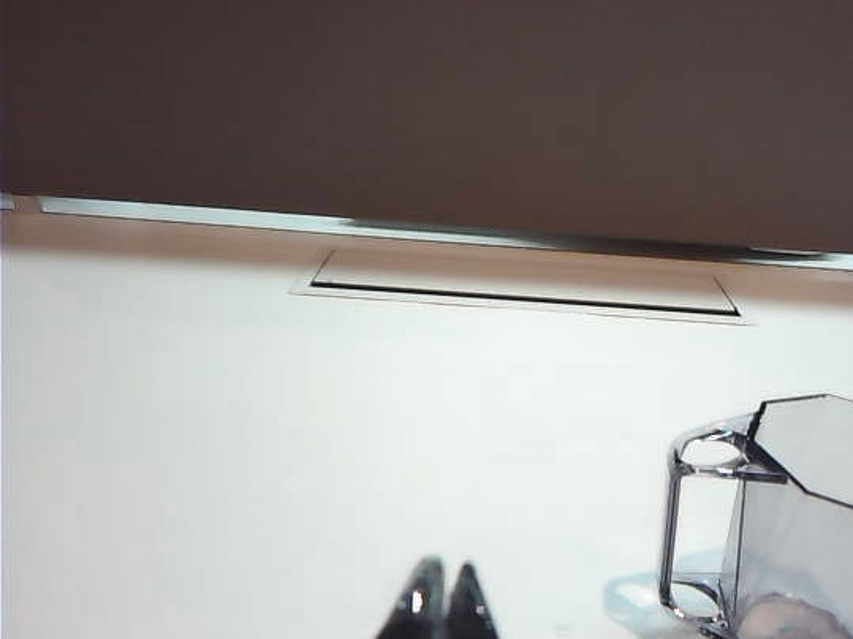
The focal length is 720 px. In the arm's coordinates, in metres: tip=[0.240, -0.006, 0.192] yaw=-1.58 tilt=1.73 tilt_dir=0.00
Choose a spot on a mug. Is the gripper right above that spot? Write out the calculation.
Mug: pixel (834, 592)
Going straight down, the gripper lands: below the image
Offset right in the image ≈ 0.122 m
Offset up in the image ≈ 0.123 m
Image right, in the arm's axes = (cos(yaw), sin(yaw)) = (cos(-1.58), sin(-1.58)) = (-0.009, -1.000)
Image up, in the arm's axes = (-sin(yaw), cos(yaw)) = (1.000, -0.009)
Move = offset right · image right + offset up · image up = 0.122 · (-0.009, -1.000) + 0.123 · (1.000, -0.009) = (0.122, -0.123) m
Target = tip + move = (0.240, -0.006) + (0.122, -0.123) = (0.362, -0.129) m
Length of the move = √(0.122² + (-0.123)²) = 0.173 m
Lined up (within 0.02 m)? 0.173 ≥ 0.02, so no
